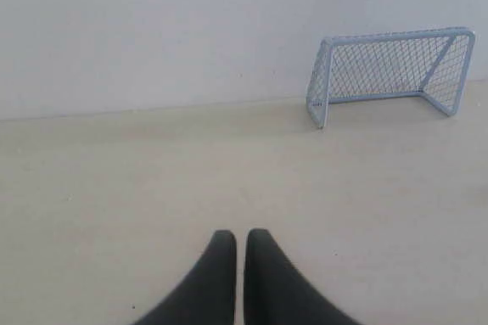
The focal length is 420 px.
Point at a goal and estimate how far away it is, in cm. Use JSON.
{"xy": [392, 64], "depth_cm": 66.3}
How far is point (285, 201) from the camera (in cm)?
46.1
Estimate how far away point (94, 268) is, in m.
0.396
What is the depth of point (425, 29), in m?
0.675
